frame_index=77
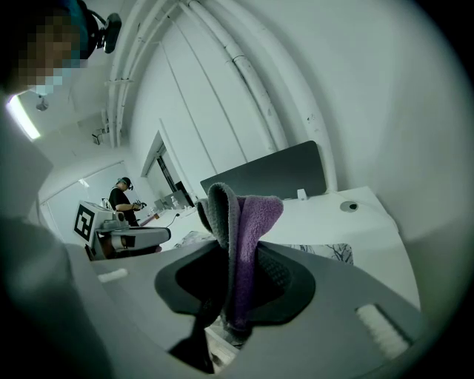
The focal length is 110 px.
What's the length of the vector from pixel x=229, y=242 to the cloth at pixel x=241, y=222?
1.9 cm
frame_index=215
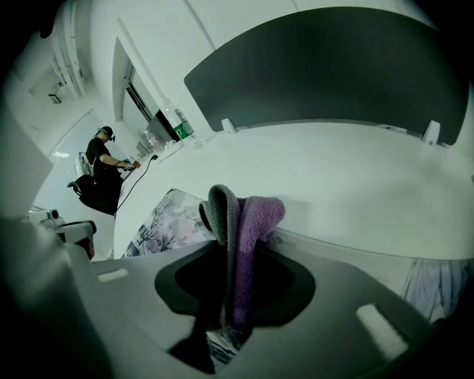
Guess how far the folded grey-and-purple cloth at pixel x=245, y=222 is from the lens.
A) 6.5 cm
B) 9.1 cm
B
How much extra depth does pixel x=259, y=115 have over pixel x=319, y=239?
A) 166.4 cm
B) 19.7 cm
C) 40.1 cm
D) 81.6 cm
B
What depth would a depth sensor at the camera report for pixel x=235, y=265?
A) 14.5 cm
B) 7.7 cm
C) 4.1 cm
B
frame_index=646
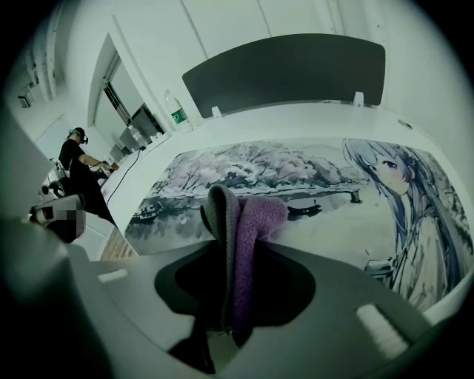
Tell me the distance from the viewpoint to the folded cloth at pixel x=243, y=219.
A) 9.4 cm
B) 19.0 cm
A
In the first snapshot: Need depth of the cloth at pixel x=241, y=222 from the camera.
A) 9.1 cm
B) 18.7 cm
A
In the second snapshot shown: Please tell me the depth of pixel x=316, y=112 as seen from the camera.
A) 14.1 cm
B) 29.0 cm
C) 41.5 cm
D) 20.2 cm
D
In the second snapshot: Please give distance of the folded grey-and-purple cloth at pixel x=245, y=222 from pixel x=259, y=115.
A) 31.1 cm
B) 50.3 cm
A
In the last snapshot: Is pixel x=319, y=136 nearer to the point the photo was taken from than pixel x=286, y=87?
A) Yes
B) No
A
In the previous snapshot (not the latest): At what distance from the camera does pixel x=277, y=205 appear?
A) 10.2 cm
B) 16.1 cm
A
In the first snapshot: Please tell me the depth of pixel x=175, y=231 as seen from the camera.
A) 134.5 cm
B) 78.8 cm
B
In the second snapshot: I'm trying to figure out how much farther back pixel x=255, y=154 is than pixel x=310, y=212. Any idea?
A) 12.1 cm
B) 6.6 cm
A
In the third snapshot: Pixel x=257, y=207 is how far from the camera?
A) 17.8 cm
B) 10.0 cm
B
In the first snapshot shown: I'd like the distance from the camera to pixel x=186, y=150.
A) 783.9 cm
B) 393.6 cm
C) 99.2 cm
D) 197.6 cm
C
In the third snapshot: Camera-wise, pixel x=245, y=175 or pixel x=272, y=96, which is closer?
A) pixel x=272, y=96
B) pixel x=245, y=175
B
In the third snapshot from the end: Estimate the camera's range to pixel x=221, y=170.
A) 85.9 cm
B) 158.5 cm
A
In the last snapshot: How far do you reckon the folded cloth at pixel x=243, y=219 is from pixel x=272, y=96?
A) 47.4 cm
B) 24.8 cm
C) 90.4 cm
A
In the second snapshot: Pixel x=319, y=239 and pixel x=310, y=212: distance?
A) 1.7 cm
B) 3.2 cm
B
